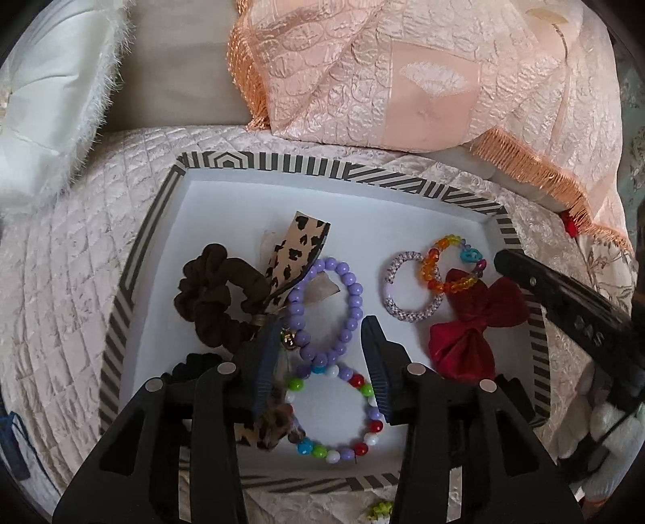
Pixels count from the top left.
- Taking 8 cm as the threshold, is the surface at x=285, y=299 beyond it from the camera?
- yes
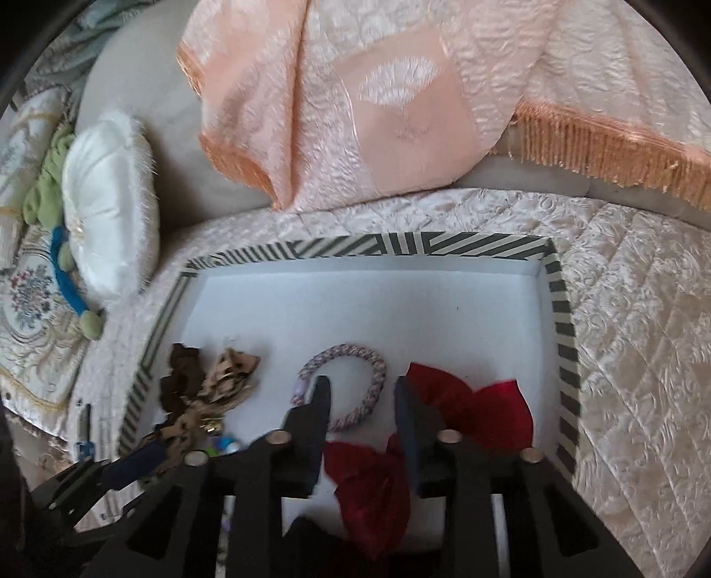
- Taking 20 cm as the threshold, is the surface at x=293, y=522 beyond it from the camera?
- no
